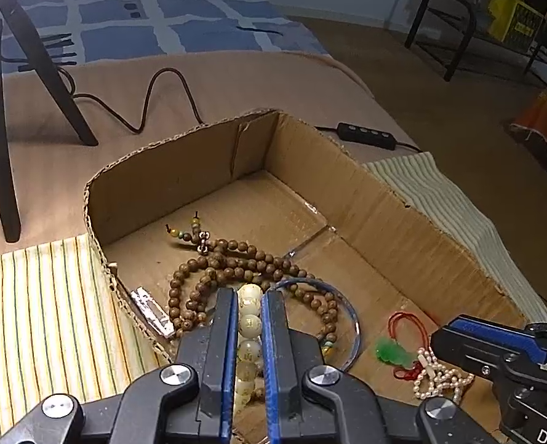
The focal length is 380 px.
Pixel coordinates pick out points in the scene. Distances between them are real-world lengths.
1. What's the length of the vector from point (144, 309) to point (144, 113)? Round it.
Straight line: 21 centimetres.
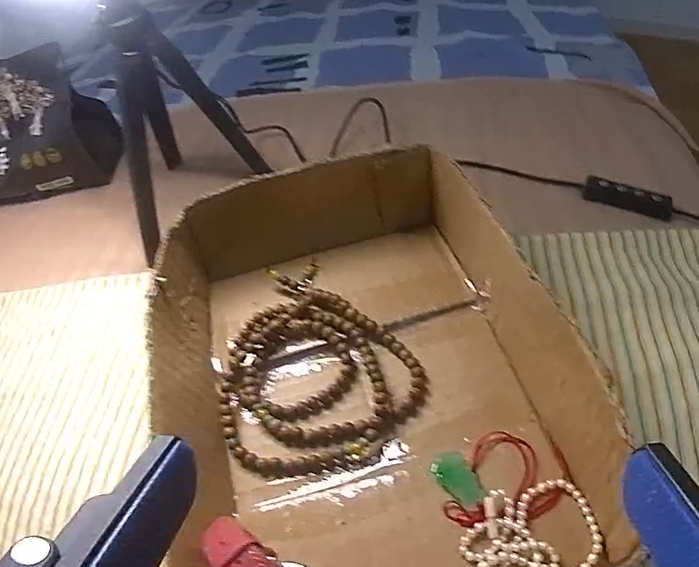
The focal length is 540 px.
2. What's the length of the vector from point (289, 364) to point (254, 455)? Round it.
Straight line: 6 centimetres.
